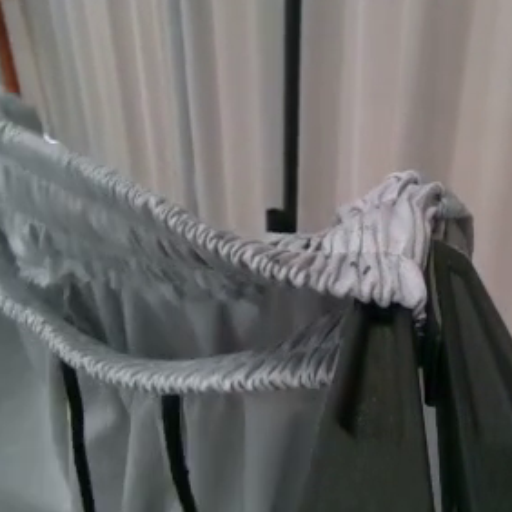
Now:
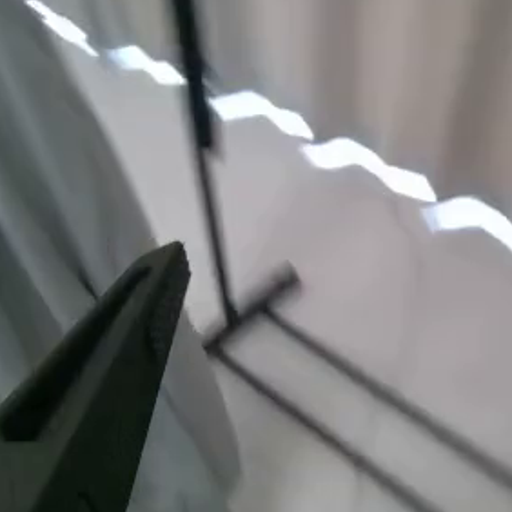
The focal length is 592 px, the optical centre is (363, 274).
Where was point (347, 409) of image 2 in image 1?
out of view
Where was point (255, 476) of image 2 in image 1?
out of view
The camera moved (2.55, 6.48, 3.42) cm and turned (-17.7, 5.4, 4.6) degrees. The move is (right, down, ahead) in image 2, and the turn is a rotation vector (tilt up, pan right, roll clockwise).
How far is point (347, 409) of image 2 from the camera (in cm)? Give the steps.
Same point in image 1: out of view, so can't triangulate
Depth by eye ~ 114.6 cm
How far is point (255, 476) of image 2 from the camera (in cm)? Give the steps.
Same point in image 1: out of view, so can't triangulate
Depth by eye ~ 104.3 cm
